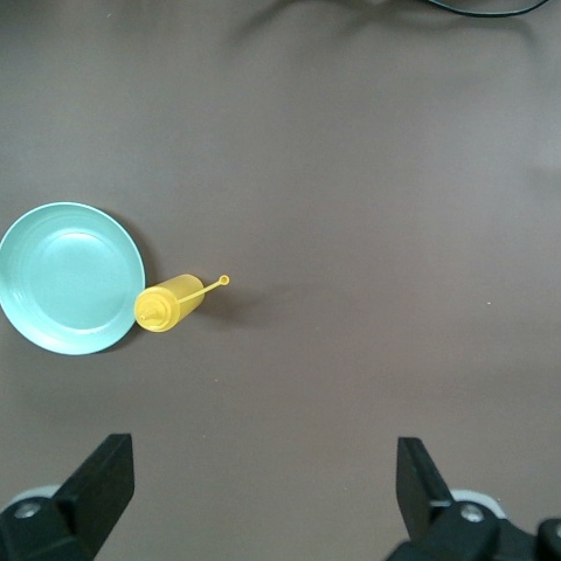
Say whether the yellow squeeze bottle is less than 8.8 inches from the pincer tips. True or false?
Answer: false
